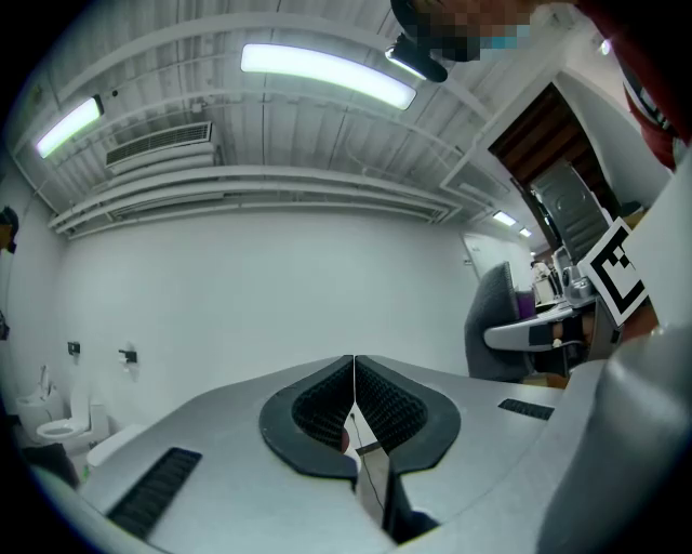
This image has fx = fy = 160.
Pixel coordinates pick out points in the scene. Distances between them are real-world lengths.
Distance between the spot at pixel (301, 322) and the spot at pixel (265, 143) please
The spot at pixel (301, 322) and the spot at pixel (265, 143) are 1.71 m apart.
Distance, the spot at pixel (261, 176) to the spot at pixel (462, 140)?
The spot at pixel (462, 140) lies at a distance from the spot at pixel (261, 176) of about 2.35 m.
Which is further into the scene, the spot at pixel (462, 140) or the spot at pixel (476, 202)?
Ranking the spot at pixel (462, 140) and the spot at pixel (476, 202) by depth, the farther comes out as the spot at pixel (476, 202).
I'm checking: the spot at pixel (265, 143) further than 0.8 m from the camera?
Yes
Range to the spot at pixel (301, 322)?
The camera's distance to the spot at pixel (301, 322) comes out to 1.33 m.
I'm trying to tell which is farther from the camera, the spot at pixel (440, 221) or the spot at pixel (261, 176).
Comparing the spot at pixel (261, 176) and the spot at pixel (440, 221), the more distant object is the spot at pixel (440, 221).
